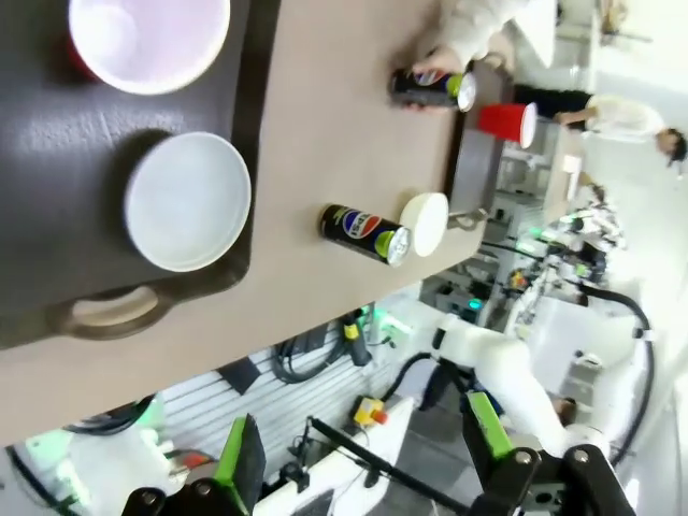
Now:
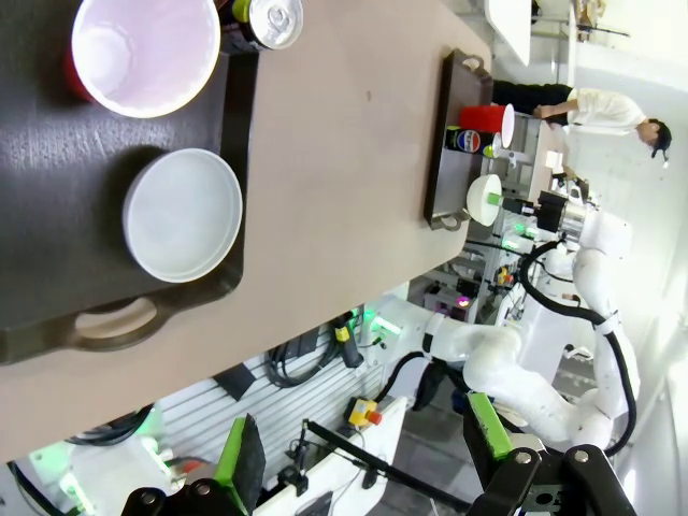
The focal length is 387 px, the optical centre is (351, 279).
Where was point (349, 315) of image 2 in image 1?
[359, 312]
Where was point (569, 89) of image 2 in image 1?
[588, 96]
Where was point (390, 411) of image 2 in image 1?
[396, 410]
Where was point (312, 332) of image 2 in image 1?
[320, 328]
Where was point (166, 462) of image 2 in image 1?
[165, 454]
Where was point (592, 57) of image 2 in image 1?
[614, 63]
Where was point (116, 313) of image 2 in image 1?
[116, 301]
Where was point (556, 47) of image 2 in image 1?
[578, 52]
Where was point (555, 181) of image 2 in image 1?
[572, 185]
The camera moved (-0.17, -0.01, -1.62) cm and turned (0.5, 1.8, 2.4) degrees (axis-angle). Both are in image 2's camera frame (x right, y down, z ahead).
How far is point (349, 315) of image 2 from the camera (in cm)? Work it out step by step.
Match in image 1: (359, 312)
Lens distortion: small
With the camera's turn undone = (359, 312) rotated by (-0.5, -1.8, -2.4) degrees = (348, 315)
Shift in x = 348 - 349 = -1 px, too small to triangulate
Depth by eye: about 86.5 cm
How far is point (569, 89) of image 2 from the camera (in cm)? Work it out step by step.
Match in image 1: (588, 96)
Lens distortion: too large to triangulate
Depth by eye: about 162.6 cm
